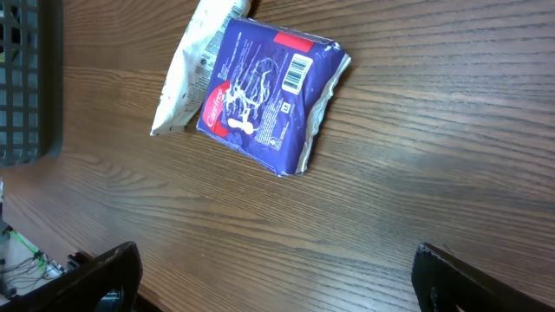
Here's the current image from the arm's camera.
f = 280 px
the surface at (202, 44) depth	32 centimeters.
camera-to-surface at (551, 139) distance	21 centimeters.
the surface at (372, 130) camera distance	27 centimeters.
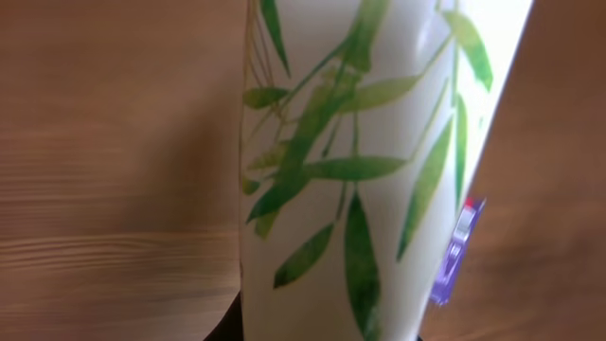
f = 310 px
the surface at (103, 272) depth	34 centimeters.
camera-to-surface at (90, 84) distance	33 centimeters.
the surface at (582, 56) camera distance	45 centimeters.
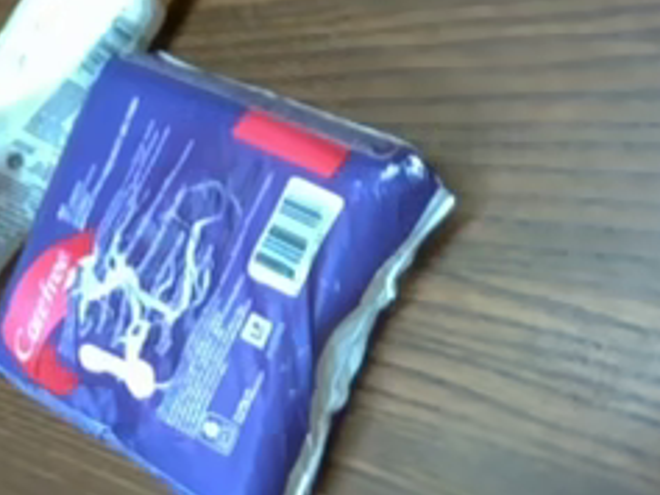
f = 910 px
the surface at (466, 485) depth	30 centimeters.
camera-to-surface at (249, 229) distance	28 centimeters.
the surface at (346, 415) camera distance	32 centimeters.
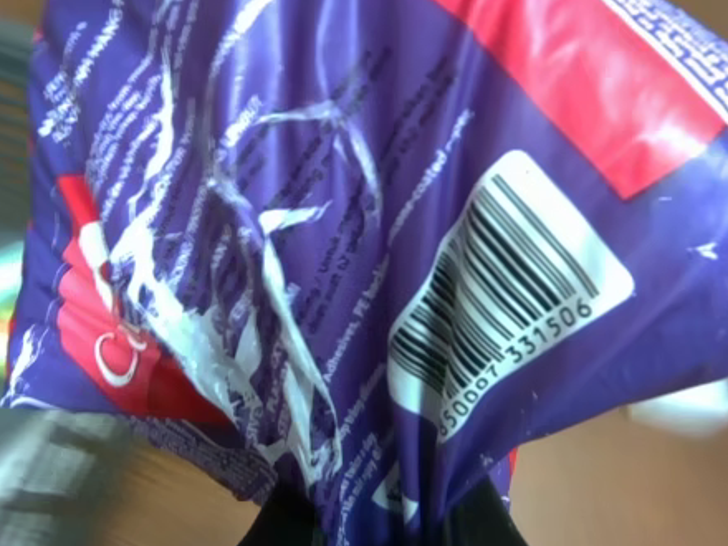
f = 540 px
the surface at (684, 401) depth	54 centimeters.
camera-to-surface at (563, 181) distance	7 centimeters.
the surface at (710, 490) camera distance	56 centimeters.
